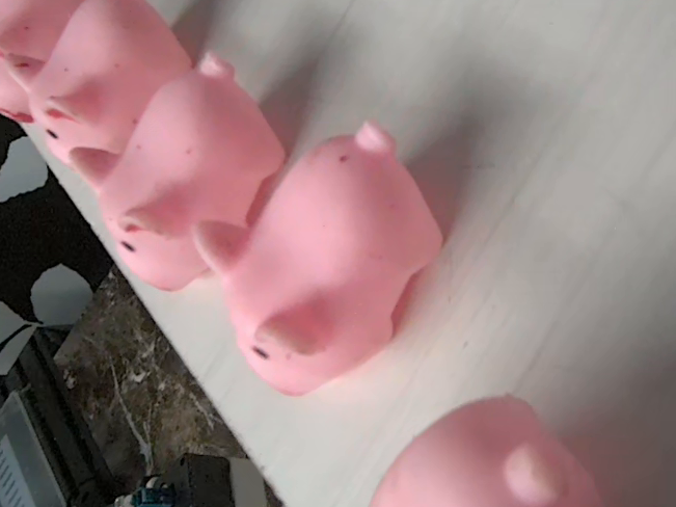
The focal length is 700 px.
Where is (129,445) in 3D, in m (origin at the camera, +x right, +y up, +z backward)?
(-0.185, -0.165, -0.742)

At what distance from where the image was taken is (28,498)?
817mm

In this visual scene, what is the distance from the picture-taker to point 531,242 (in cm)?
12.3

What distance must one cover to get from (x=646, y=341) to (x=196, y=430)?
62.0 centimetres

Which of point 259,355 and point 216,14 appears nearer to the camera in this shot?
point 259,355

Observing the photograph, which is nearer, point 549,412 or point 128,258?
point 549,412

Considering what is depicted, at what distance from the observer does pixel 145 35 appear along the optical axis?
0.627 feet

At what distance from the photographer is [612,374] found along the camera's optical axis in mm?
108

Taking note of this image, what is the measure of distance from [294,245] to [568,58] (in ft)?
0.198

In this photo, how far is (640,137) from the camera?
113 millimetres

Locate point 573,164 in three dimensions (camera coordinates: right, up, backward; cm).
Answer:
(4.3, 1.5, -12.0)

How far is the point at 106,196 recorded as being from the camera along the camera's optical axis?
0.537 feet

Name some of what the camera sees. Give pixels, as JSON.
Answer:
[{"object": "pig", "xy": [481, 488]}]

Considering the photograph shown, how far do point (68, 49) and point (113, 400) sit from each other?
625 mm

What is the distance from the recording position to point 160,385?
0.735m

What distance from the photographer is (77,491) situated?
76.9 cm

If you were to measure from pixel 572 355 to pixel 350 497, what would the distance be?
0.050 metres
